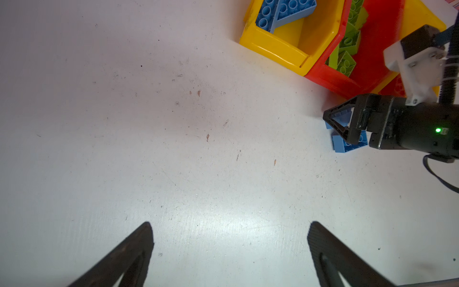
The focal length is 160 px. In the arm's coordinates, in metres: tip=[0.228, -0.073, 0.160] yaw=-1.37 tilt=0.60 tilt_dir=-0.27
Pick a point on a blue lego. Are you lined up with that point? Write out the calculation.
Blue lego: pixel (279, 12)
Going straight down, the gripper lands at: (198, 183)
Gap right in the picture: about 0.120 m
Gap up in the picture: about 0.250 m
Picture right, in the arm's axes = (cos(yaw), sin(yaw)) = (cos(-1.37), sin(-1.37)) = (0.199, -0.980)
Picture up, in the arm's axes = (-sin(yaw), cos(yaw)) = (0.980, 0.199)
Move = gap right * picture right + gap up * picture up = 0.120 * (0.199, -0.980) + 0.250 * (0.980, 0.199) = (0.269, -0.068) m
Target = tip + move = (0.228, -0.073) + (0.269, -0.068) = (0.497, -0.141) m
Length of the move = sqrt(0.269^2 + (-0.068)^2) = 0.277 m
Lined up (within 0.02 m)? 0.277 >= 0.02, so no
